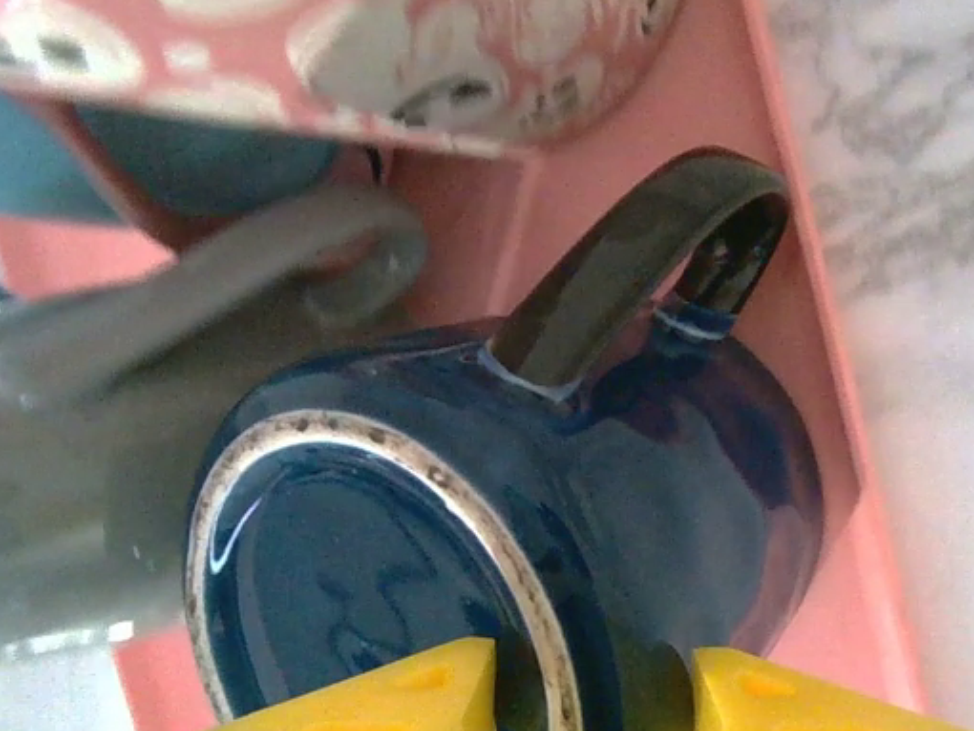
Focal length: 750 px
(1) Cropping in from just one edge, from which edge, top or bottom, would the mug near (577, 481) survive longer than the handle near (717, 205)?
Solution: Top
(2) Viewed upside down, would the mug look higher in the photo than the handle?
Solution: Yes
